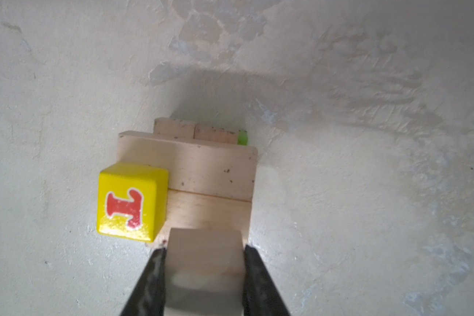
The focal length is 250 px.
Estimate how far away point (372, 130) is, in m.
0.168
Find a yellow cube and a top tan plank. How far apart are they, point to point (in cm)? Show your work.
Yellow cube: at (133, 186), depth ~ 11.4 cm
Top tan plank: at (211, 168), depth ~ 12.8 cm
Difference across the image ~ 3.7 cm
Depth difference = 12.8 - 11.4 = 1.4 cm
Straight-line distance = sqrt(difference across the image**2 + depth difference**2) = sqrt(3.7**2 + 1.4**2) = 4.0 cm
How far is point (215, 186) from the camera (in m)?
0.128
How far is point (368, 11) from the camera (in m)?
0.161
